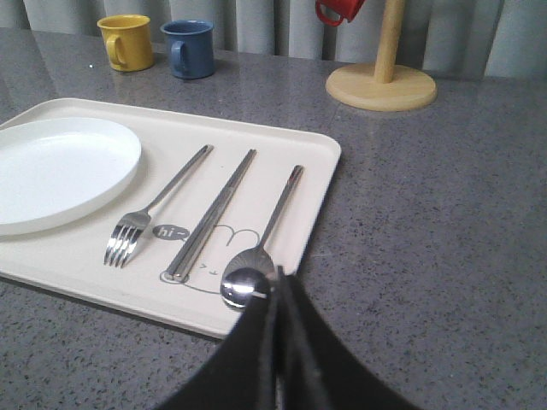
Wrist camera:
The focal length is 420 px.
- Seen from the camera, which is farther off, the spot at pixel (527, 143) or the spot at pixel (199, 56)?
- The spot at pixel (199, 56)
- Seen from the camera, which is farther off, the spot at pixel (84, 125) or the spot at pixel (306, 223)?
- The spot at pixel (84, 125)
- Seen from the camera, which is farther off, the spot at pixel (497, 102) or the spot at pixel (396, 251)?
- The spot at pixel (497, 102)
- From the camera's point of view, is the spot at pixel (169, 134) more than 67cm away?
- Nope
